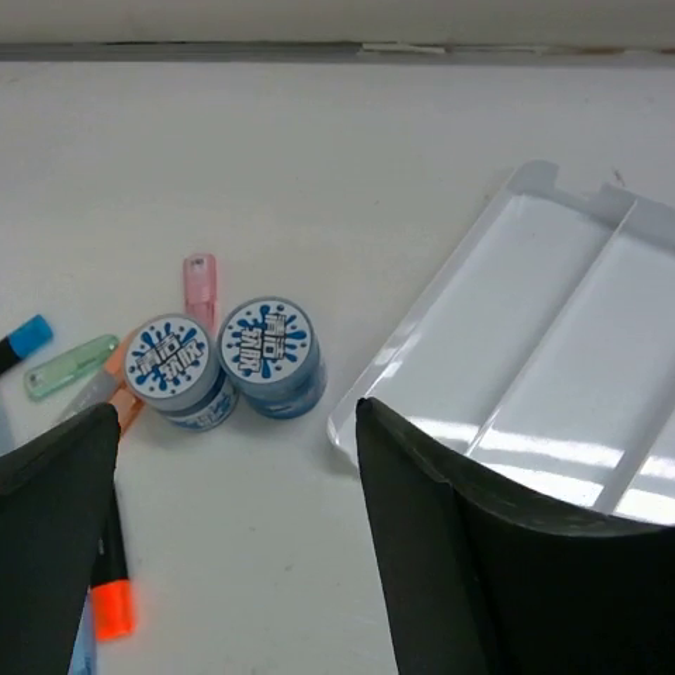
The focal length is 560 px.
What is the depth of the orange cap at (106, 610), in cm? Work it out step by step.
Physical size ≈ 2.8 cm
Edge pixels: (92, 612), (133, 607)
Size in pixels = √((133 - 92)² + (612 - 607)²) = 41 px
Depth = focal length · physical size / size in pixels = 560 · 2.8 / 41 = 38.2 cm
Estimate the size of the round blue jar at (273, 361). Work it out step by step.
Physical size ≈ 8.8 cm
Edge pixels: (249, 301), (296, 417)
Size in pixels = √((296 - 249)² + (417 - 301)²) = 125 px
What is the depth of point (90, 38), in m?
0.645
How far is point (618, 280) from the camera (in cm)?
38.6
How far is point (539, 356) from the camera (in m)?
0.375
